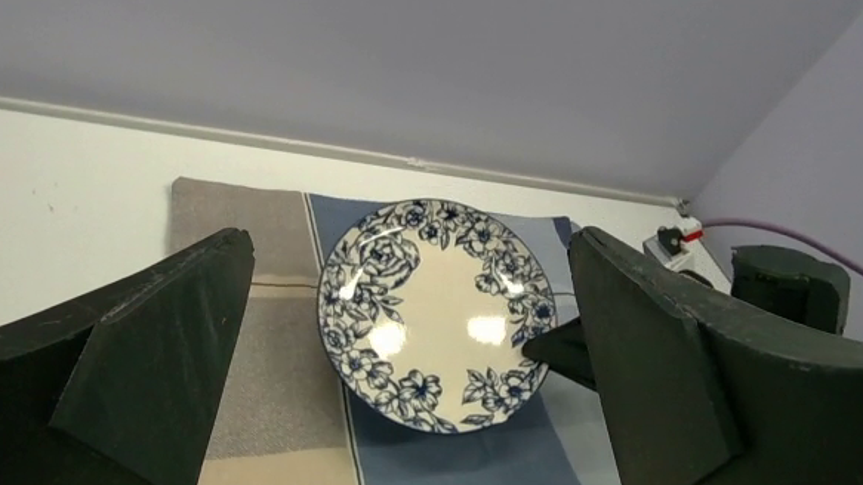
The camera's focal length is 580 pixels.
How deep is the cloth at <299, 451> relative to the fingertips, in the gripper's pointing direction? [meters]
Around 0.033 m
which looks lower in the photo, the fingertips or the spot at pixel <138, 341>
The spot at pixel <138, 341>
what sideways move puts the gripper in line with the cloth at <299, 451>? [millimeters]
99 mm left
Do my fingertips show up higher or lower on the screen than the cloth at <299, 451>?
Higher
